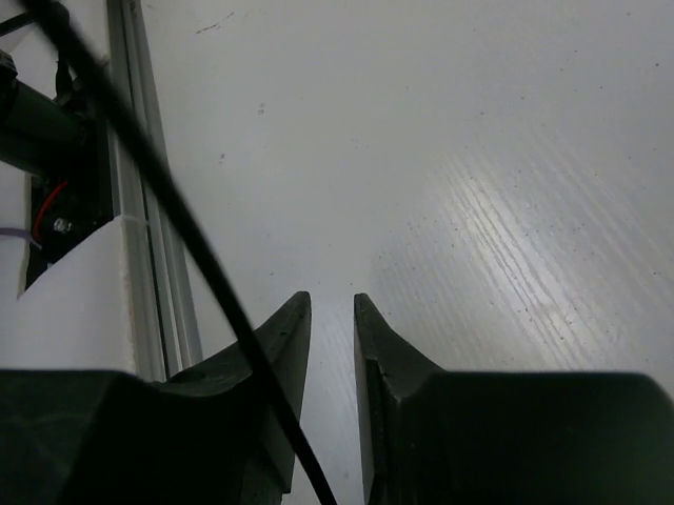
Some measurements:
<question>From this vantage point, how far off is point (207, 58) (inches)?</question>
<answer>About 12.7 inches</answer>
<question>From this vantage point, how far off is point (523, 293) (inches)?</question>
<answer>About 6.2 inches</answer>
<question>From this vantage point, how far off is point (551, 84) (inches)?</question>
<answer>About 7.2 inches</answer>
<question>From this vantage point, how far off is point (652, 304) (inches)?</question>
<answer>About 5.5 inches</answer>
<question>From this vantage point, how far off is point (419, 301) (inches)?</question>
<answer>About 7.0 inches</answer>
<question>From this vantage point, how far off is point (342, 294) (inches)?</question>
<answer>About 7.7 inches</answer>
